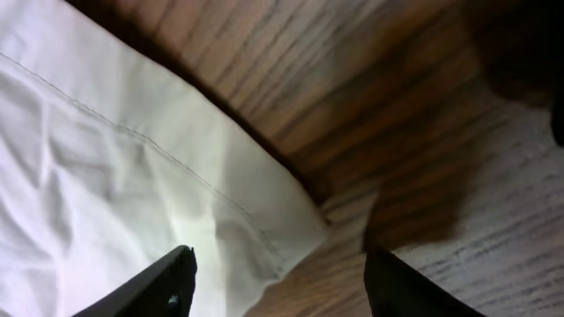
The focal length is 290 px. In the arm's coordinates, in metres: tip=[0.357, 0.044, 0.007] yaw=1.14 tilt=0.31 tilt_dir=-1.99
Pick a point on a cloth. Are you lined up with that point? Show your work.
Cloth: pixel (137, 176)
Where the gripper would land: (293, 229)
Offset right in the picture ≈ -0.069 m
Offset up in the picture ≈ 0.013 m
Picture right, in the arm's axes = (cos(yaw), sin(yaw)) = (cos(1.14), sin(1.14)) = (0.418, 0.909)
Picture up, in the arm's axes = (-sin(yaw), cos(yaw)) = (-0.909, 0.418)
Move = offset right × picture right + offset up × picture up = -0.069 × (0.418, 0.909) + 0.013 × (-0.909, 0.418) = (-0.041, -0.057) m
New position = tip + move = (0.357, 0.044) + (-0.041, -0.057) = (0.316, -0.013) m
Length of the move = √((-0.041)² + (-0.057)²) = 0.070 m
Lined up (within 0.02 m)? 0.070 ≥ 0.02, so no
